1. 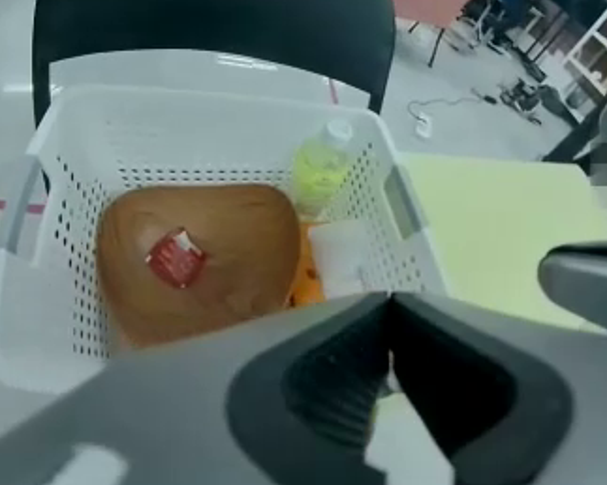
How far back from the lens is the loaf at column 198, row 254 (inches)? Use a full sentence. From where the picture was taken, the loaf at column 198, row 254 is about 15.5 in away.
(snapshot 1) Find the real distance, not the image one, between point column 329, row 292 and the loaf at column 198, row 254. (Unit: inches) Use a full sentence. The real-world distance between point column 329, row 292 and the loaf at column 198, row 254 is approximately 7.0 in.
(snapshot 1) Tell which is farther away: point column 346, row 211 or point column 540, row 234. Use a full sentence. Of point column 346, row 211 and point column 540, row 234, the one farther from the camera is point column 540, row 234.
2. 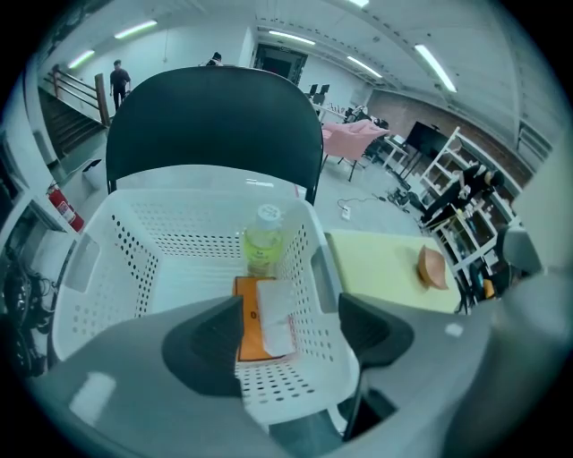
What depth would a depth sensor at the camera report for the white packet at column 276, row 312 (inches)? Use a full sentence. Along the camera's viewing axis, the white packet at column 276, row 312 is 8.1 in out.
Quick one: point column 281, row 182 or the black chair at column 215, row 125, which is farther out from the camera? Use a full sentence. Checking the black chair at column 215, row 125 against point column 281, row 182, the farther from the camera turns out to be point column 281, row 182.
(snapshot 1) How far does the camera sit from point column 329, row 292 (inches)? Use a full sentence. The distance from the camera to point column 329, row 292 is 14.2 in.
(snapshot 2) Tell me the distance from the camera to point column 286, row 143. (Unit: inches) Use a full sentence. Point column 286, row 143 appears at a camera distance of 8.3 in.
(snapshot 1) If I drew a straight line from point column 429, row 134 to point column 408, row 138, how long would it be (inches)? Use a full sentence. Measured in 3D, the distance from point column 429, row 134 to point column 408, row 138 is 5.0 in.
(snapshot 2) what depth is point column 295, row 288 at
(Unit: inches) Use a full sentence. The range from the camera to point column 295, row 288 is 8.4 in.
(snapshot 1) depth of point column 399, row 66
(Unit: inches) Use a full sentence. From the lens, point column 399, row 66 is about 59.6 in away.
